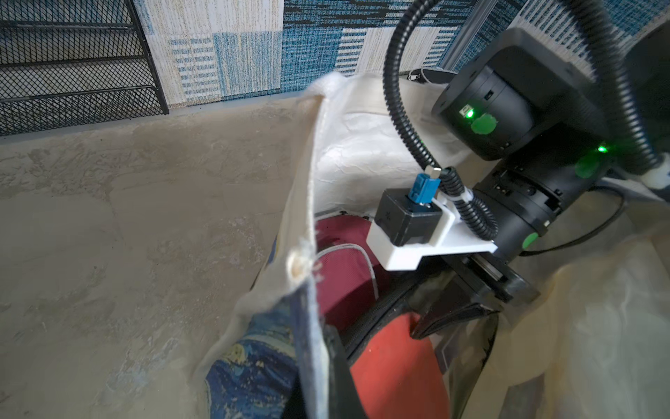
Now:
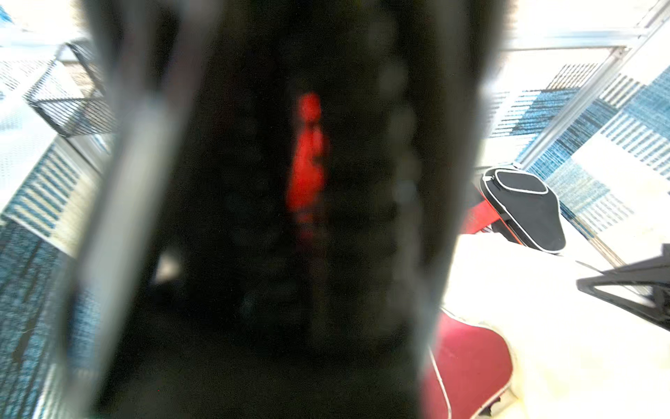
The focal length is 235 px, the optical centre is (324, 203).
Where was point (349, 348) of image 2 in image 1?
moved
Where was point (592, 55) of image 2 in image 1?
out of view
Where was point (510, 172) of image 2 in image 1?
[434, 72]
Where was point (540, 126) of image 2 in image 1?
[461, 16]
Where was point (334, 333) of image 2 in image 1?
moved
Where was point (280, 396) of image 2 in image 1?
moved
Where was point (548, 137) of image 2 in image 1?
[468, 32]
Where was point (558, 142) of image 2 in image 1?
[477, 37]
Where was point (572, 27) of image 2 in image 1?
out of view
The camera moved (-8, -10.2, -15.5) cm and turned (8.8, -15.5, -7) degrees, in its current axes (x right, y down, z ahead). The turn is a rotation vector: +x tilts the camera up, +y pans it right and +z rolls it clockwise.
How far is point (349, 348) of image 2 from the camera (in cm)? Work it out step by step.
In image 1: it moved, so can't triangulate
Depth by eye ≈ 6.4 cm
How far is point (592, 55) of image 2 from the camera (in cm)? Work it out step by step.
In image 1: out of view, so can't triangulate
Depth by eye ≈ 57.1 cm
